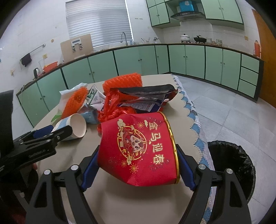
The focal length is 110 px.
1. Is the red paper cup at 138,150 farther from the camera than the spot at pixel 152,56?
no
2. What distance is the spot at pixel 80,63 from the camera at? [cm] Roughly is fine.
127 cm
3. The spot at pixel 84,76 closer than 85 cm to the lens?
no
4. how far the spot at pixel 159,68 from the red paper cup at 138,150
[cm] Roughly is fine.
243 cm
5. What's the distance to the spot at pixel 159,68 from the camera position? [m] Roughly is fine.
2.18 m
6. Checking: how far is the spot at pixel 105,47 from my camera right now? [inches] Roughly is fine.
56 in
